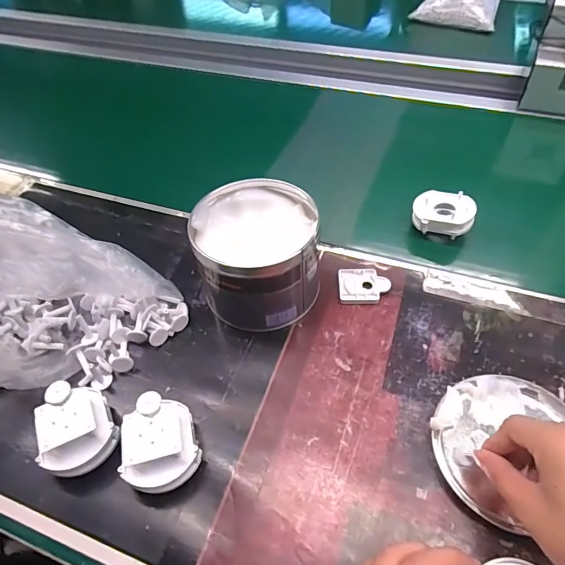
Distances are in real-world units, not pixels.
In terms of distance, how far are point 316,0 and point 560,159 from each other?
3.687ft

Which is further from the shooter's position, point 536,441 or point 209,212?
point 209,212

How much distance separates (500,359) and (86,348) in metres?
0.41

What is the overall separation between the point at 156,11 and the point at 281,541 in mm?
1967

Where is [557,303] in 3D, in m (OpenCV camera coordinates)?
(0.296, 0.023, 0.467)

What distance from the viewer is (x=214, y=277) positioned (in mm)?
443

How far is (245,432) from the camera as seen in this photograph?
390mm

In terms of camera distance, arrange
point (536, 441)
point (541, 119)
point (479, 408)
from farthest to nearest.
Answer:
1. point (541, 119)
2. point (479, 408)
3. point (536, 441)

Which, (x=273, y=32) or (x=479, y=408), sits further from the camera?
(x=273, y=32)

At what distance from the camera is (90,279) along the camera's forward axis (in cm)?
42.6

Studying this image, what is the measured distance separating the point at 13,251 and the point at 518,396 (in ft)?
1.79

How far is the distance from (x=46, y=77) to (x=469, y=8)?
0.89 meters

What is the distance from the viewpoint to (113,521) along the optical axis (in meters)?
0.35

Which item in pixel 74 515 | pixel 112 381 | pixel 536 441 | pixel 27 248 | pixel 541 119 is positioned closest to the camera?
pixel 536 441

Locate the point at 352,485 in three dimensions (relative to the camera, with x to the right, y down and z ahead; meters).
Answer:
(0.058, 0.167, 0.357)

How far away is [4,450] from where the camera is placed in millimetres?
393

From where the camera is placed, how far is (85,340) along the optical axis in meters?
0.45

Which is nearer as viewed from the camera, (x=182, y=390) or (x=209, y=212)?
(x=182, y=390)

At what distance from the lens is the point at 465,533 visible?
13.04 inches

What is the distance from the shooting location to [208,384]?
422mm

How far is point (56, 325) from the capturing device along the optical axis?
461mm

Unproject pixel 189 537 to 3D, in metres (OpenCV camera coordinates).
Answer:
(-0.073, 0.198, 0.338)

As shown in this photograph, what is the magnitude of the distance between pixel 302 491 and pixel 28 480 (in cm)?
23.2
